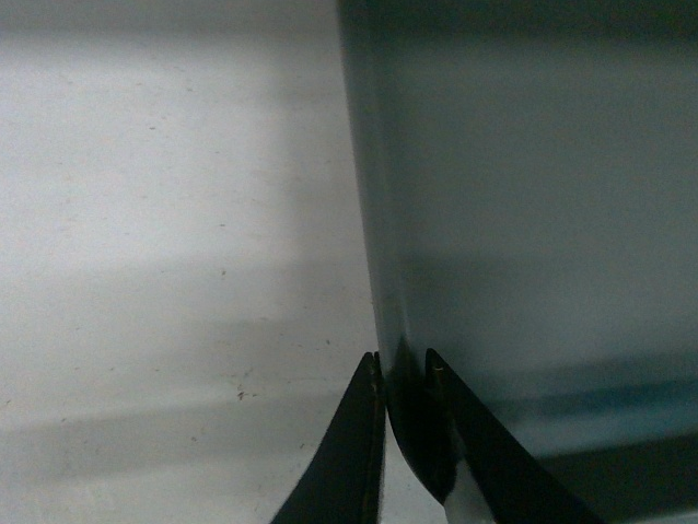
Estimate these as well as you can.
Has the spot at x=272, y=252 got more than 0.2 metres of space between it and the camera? no
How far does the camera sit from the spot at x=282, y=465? Roughly 11.3 centimetres.
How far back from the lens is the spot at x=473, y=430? 7.3 centimetres, roughly.
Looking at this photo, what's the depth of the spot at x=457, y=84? The depth is 13.1 centimetres.
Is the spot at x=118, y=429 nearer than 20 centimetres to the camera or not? yes
